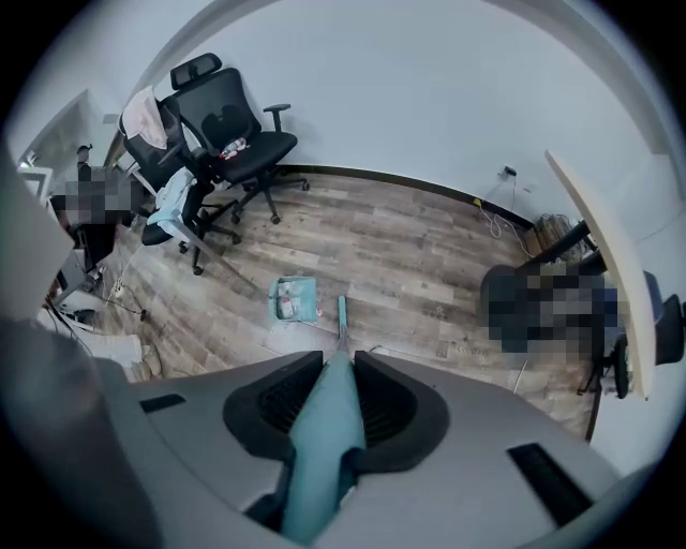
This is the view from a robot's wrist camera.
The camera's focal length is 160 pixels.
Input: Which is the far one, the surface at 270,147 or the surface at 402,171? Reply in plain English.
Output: The surface at 402,171 sits farther back.
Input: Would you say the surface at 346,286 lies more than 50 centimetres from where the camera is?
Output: yes
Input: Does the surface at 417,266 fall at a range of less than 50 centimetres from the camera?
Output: no
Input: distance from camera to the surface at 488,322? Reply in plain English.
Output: It's 68.2 centimetres away.
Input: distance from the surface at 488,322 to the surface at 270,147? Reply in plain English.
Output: Roughly 162.4 centimetres.
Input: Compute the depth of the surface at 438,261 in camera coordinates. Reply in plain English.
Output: 84.9 centimetres, roughly.
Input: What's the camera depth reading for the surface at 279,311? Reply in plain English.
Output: The depth is 85.4 centimetres.
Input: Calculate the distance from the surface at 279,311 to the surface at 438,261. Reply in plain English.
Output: Looks like 95.5 centimetres.
